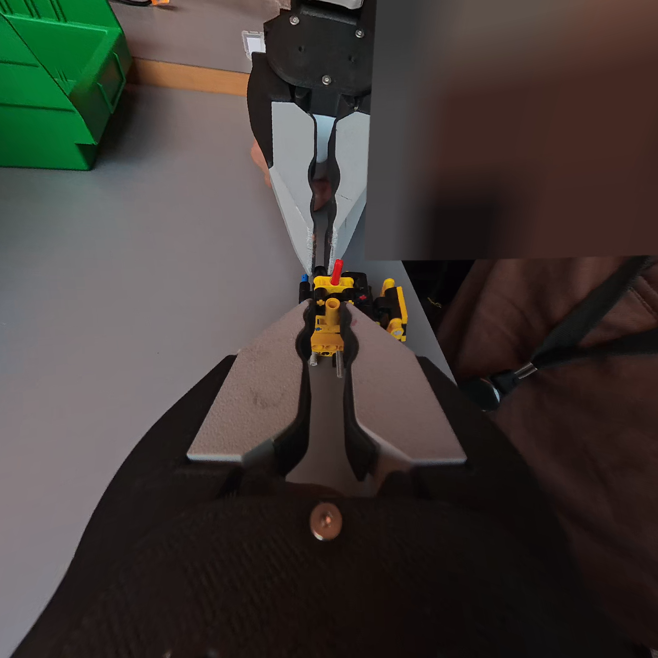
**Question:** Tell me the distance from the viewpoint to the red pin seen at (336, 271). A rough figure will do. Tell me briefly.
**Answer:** From the viewpoint of this photo, the red pin seen at (336, 271) is 6 in away.

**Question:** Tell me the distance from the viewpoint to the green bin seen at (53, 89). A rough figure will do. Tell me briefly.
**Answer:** From the viewpoint of this photo, the green bin seen at (53, 89) is 8 in away.

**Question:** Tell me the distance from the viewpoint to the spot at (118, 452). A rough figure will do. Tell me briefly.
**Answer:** From the viewpoint of this photo, the spot at (118, 452) is 6 in away.

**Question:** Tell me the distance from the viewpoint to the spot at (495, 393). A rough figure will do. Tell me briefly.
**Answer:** From the viewpoint of this photo, the spot at (495, 393) is 9 in away.

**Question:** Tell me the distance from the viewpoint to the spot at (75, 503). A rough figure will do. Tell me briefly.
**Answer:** From the viewpoint of this photo, the spot at (75, 503) is 5 in away.

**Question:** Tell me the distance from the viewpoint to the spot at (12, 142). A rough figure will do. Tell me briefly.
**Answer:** From the viewpoint of this photo, the spot at (12, 142) is 9 in away.

